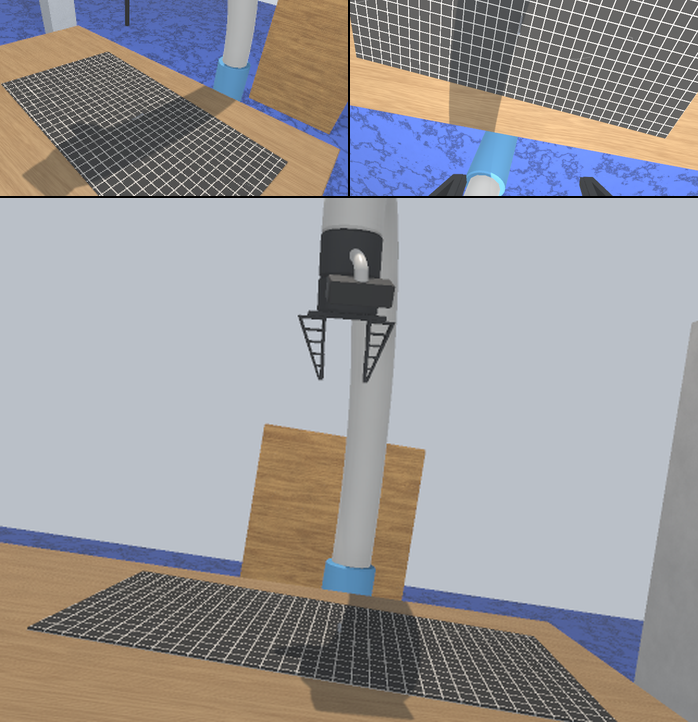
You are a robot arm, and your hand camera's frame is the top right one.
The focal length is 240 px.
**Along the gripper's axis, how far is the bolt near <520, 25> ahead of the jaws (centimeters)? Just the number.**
28.7

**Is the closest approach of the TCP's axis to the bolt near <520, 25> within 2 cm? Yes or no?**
no

